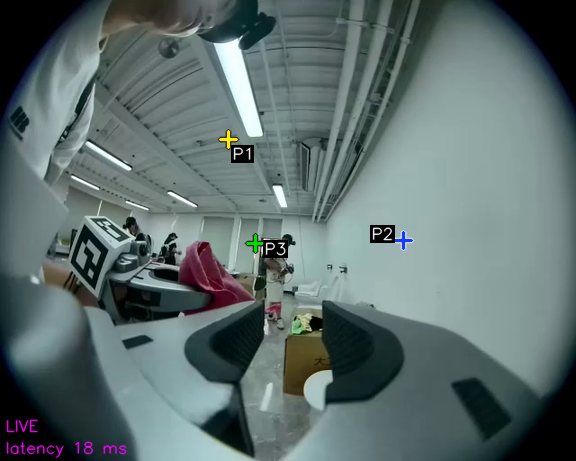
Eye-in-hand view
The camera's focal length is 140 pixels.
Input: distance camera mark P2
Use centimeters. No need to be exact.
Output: About 90 centimetres
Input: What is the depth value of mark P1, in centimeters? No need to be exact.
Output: About 184 centimetres
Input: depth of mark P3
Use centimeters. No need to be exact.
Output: About 444 centimetres
